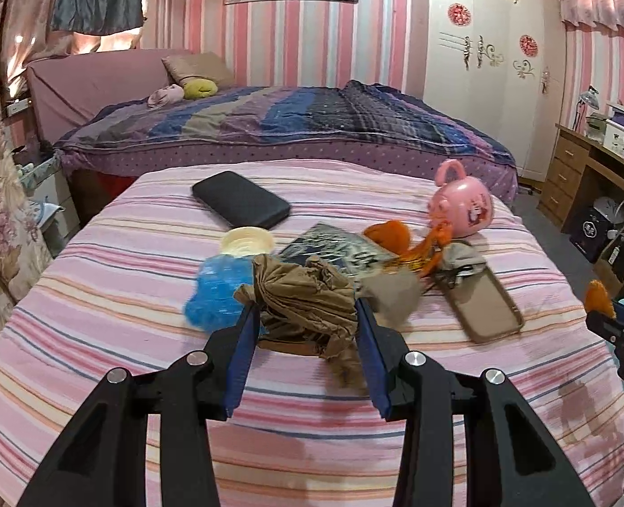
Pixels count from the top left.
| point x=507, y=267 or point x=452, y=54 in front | point x=507, y=267 |
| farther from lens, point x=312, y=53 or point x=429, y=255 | point x=312, y=53 |
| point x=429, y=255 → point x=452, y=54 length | 2285 millimeters |
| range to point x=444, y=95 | 1788 millimeters |
